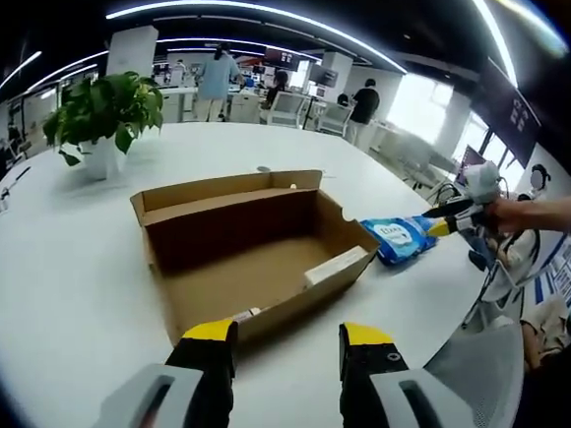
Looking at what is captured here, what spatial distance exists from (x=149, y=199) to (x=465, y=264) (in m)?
0.841

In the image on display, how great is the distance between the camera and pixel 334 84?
3.089m

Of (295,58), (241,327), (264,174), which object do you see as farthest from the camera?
(295,58)

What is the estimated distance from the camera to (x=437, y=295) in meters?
0.329

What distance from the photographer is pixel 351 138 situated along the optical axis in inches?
128.09

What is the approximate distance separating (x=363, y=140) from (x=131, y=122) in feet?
12.227

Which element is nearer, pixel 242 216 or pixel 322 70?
pixel 242 216

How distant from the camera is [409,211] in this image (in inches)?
24.27

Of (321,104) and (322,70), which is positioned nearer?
(322,70)

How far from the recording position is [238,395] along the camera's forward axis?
15.5cm

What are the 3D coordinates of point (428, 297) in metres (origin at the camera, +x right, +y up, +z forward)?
(0.291, -0.165, 0.322)

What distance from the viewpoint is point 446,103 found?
2914mm

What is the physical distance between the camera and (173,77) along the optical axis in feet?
12.083

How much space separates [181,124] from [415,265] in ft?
3.537

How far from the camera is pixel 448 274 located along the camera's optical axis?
1.295ft

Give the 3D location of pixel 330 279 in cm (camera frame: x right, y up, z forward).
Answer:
(5.1, -7.4, 22.2)

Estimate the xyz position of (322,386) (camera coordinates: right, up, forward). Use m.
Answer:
(0.043, -0.201, 0.179)

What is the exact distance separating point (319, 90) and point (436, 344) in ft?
12.743

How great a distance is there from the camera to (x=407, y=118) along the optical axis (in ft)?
12.417

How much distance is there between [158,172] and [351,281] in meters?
0.524

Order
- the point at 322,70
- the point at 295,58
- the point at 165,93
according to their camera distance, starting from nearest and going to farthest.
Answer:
1. the point at 165,93
2. the point at 295,58
3. the point at 322,70

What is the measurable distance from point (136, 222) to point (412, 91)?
536.1 cm

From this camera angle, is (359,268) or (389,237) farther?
(389,237)
